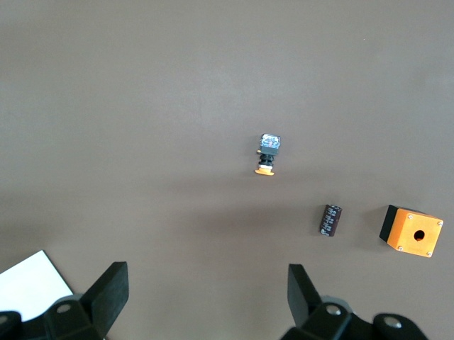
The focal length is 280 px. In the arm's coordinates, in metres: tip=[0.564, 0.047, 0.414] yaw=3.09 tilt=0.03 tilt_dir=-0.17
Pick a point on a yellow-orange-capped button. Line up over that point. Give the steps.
Yellow-orange-capped button: pixel (268, 153)
Spot straight below the gripper: (228, 177)
Gap right in the image ≈ 0.082 m
Gap up in the image ≈ 0.050 m
Image right, in the arm's axes = (cos(yaw), sin(yaw)) = (cos(3.09), sin(3.09)) = (-0.999, 0.052)
Image up, in the arm's axes = (-sin(yaw), cos(yaw)) = (-0.052, -0.999)
Move = gap right × image right + gap up × image up = 0.082 × (-0.999, 0.052) + 0.050 × (-0.052, -0.999) = (-0.085, -0.046) m
Goal = tip + move = (0.564, 0.047) + (-0.085, -0.046) = (0.479, 0.001) m
Length of the move = √((-0.085)² + (-0.046)²) = 0.097 m
Lined up already (within 0.02 m)? 0.097 ≥ 0.02, so no
